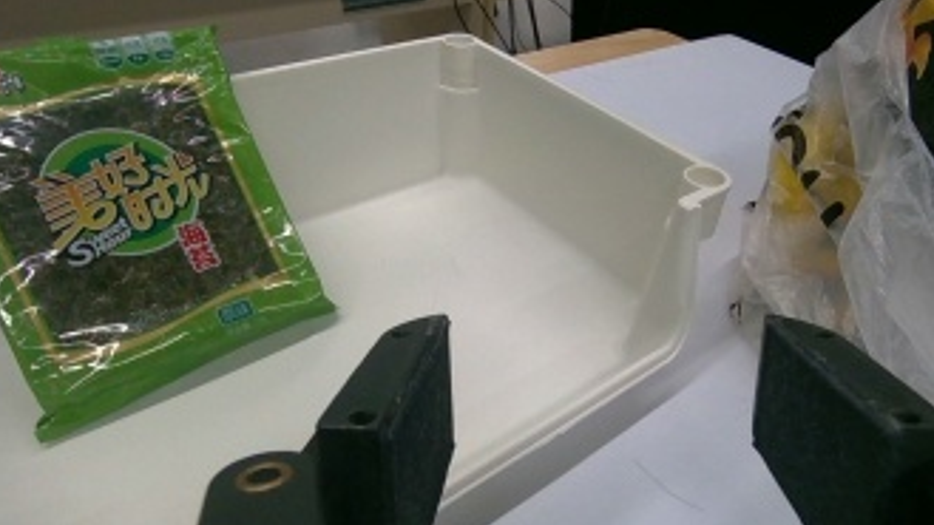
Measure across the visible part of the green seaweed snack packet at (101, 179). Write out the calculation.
Actual span ≈ 13.0 cm
Edge pixels: (42, 44), (186, 371)
Apparent span = √((186 − 42)² + (371 − 44)²) = 357 px
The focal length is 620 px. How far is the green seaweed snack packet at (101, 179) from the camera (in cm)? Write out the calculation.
Distance from the camera = focal length × actual span / apparent span = 620 × 13.0 / 357 = 22.6 cm
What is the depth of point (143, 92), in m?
0.24
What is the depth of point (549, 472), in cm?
23.0
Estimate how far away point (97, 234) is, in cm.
22.8
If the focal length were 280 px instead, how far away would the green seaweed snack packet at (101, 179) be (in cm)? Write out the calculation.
Distance from the camera = focal length × actual span / apparent span = 280 × 13.0 / 357 = 10.2 cm
